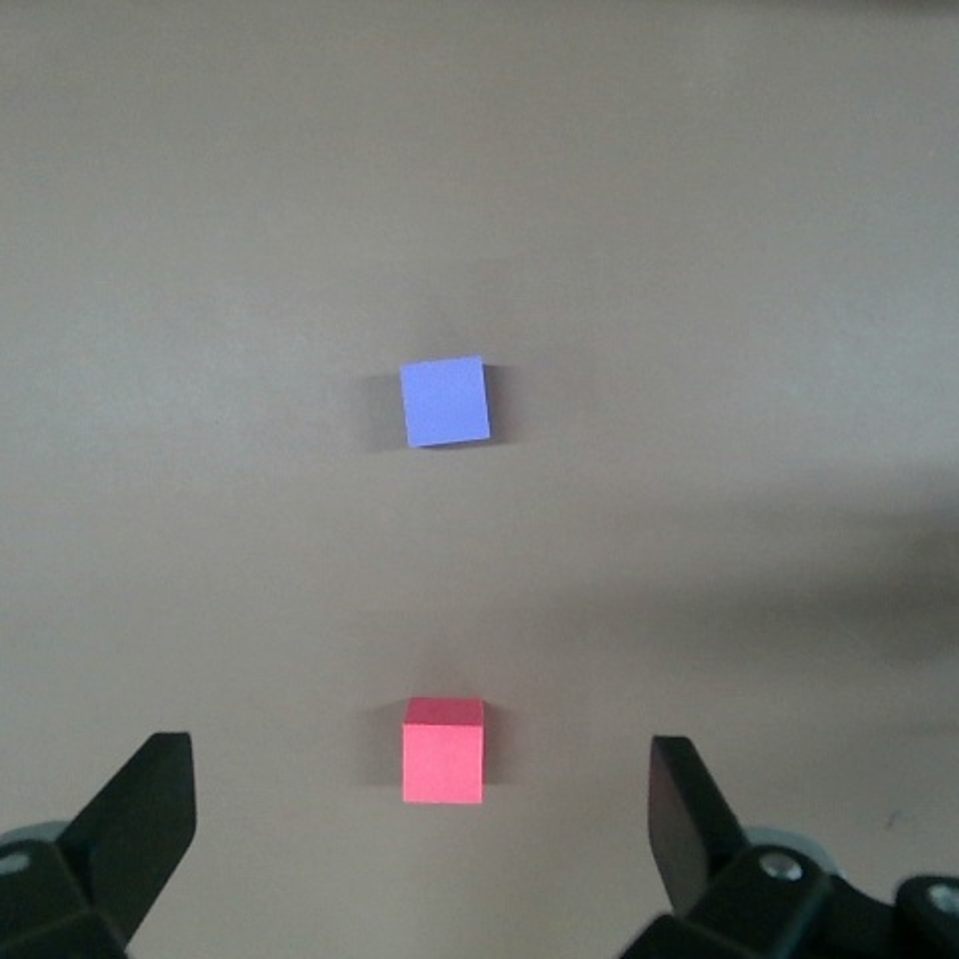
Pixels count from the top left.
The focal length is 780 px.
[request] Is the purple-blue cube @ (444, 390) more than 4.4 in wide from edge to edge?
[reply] No
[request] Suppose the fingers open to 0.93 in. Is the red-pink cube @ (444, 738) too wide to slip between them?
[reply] Yes
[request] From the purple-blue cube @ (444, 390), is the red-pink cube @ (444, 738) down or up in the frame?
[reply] Down
